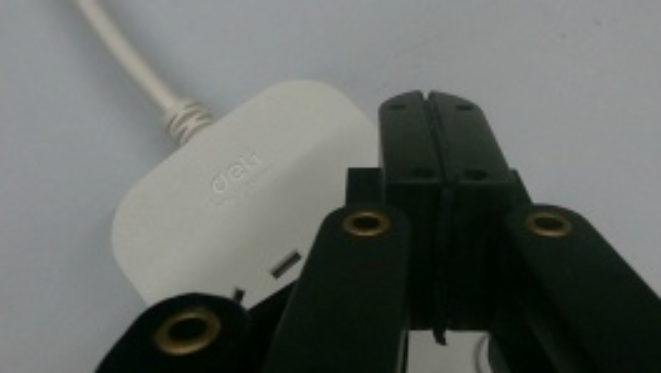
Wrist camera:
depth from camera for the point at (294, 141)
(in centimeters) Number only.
13.5
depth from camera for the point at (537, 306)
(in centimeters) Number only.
6.5
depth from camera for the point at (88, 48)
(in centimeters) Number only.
18.5
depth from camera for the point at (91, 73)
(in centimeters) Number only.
18.1
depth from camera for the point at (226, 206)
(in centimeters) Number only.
13.1
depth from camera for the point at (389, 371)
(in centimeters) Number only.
5.4
